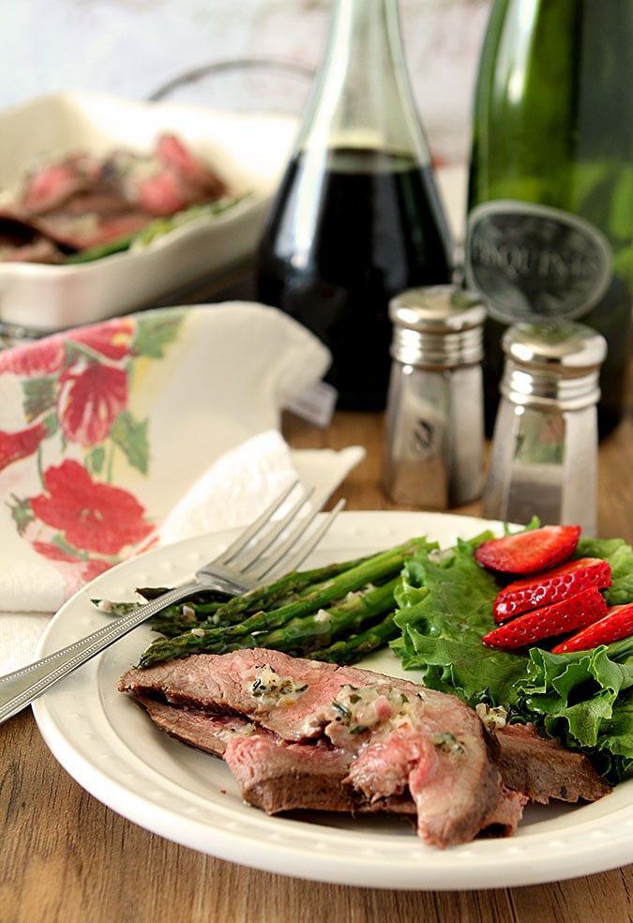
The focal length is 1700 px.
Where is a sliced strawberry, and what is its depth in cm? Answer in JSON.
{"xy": [549, 621], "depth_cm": 61.3}
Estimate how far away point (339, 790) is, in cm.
54.6
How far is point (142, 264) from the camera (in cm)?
86.9
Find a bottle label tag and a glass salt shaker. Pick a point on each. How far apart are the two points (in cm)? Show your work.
Bottle label tag: at (535, 261), depth ≈ 83.7 cm
Glass salt shaker: at (435, 400), depth ≈ 79.5 cm
Gap across the image ≈ 8.7 cm
Depth gap = 83.7 - 79.5 = 4.2 cm
Distance = √(gap across the image² + depth gap²) = √(8.7² + 4.2²) = 9.7 cm
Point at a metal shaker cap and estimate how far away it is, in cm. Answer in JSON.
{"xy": [552, 364], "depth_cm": 73.5}
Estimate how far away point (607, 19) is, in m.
0.829
